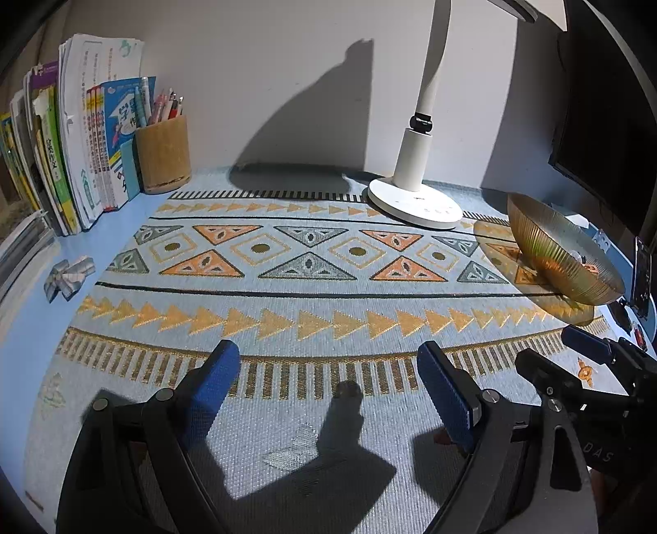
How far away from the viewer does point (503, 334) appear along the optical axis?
7.38 inches

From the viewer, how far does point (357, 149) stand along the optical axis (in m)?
0.408

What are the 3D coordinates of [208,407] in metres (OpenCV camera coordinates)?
(-0.043, 0.049, 0.076)

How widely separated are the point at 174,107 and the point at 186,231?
0.224m

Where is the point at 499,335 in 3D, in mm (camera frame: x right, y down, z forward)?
(160, 56, 187)

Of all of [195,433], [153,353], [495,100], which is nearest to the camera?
[195,433]

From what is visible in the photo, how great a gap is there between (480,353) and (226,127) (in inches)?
18.70

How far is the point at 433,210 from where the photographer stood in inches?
13.09

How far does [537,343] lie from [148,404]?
0.298m

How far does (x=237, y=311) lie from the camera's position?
0.599 ft

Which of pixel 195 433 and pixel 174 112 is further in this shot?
pixel 174 112

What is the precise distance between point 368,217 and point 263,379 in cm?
24.6

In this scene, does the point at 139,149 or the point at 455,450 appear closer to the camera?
the point at 455,450

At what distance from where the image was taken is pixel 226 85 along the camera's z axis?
1.016 feet

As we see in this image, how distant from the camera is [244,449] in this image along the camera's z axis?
108 mm

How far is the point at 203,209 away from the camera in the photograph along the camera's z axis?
30.0cm

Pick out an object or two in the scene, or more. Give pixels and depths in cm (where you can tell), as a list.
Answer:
- blue table (25, 325)
- woven cloth (288, 288): 20.8 cm
- dark monitor (608, 123)
- white desk lamp (415, 181): 36.9 cm
- wooden cup (163, 154): 30.5 cm

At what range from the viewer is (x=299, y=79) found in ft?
1.047
